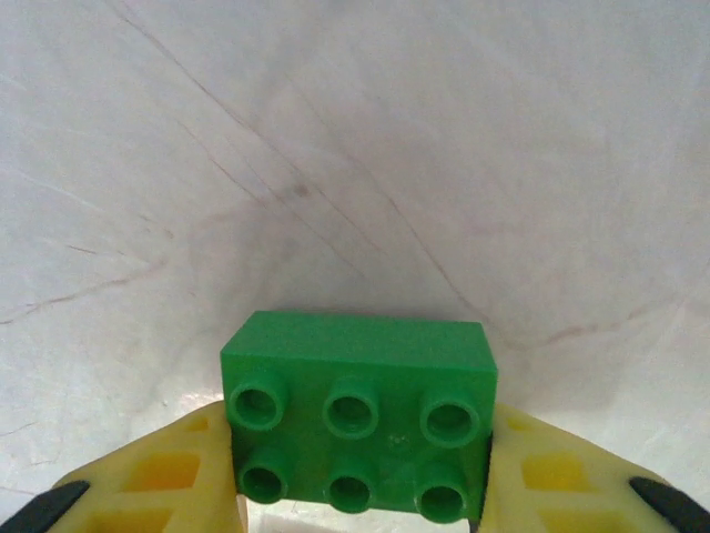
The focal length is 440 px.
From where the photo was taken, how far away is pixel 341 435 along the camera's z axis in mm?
73

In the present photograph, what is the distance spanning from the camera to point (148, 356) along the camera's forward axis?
104 mm

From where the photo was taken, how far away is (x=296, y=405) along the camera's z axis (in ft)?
0.254

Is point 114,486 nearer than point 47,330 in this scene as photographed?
Yes

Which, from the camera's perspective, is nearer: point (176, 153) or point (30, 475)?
point (176, 153)

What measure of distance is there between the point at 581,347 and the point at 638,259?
22 millimetres

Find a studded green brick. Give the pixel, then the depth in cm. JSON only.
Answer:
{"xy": [357, 389], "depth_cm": 7.2}

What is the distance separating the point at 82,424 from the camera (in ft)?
0.360

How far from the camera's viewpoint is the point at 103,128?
0.297 ft

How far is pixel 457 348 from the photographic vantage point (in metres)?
0.079

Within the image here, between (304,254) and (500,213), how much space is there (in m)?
0.042

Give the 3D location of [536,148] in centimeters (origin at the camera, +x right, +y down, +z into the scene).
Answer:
(3.7, -2.4, 8.7)

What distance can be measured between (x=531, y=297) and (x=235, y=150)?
0.070m

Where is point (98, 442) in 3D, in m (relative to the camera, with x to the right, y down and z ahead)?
(-0.065, 0.045, 0.111)

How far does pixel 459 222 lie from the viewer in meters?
0.091

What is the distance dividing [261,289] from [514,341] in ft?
0.189

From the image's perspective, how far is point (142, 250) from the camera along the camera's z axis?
0.097m

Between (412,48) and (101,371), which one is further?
(101,371)
